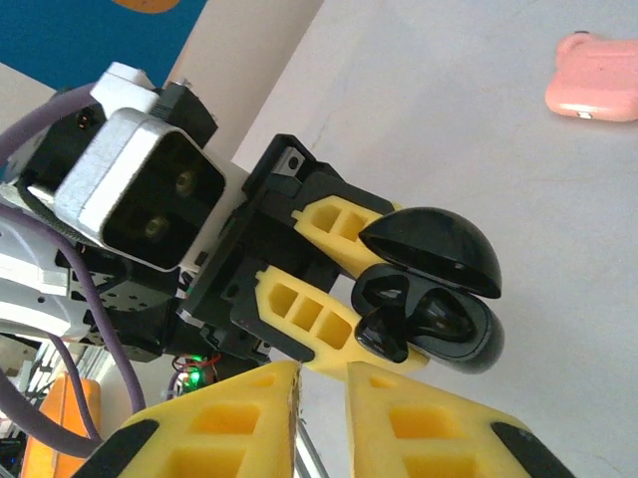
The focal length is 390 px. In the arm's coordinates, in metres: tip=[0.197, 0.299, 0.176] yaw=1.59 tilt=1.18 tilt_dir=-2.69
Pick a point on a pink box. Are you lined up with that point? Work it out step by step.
Pink box: at (595, 76)
Spot straight below the gripper: (558, 425)
Error right in the image ≈ 0.075 m
Error up in the image ≈ 0.171 m
Image right, in the arm's axes = (cos(yaw), sin(yaw)) = (cos(1.59), sin(1.59)) = (-0.019, 1.000)
Image up, in the arm's axes = (-sin(yaw), cos(yaw)) = (-1.000, -0.019)
Move = error right × image right + error up × image up = 0.075 × (-0.019, 1.000) + 0.171 × (-1.000, -0.019) = (-0.172, 0.072) m
Goal = tip + move = (0.197, 0.299) + (-0.172, 0.072) = (0.025, 0.371) m
Distance to move = √((-0.172)² + 0.072²) = 0.186 m
Lined up (within 0.02 m)? 0.186 ≥ 0.02, so no
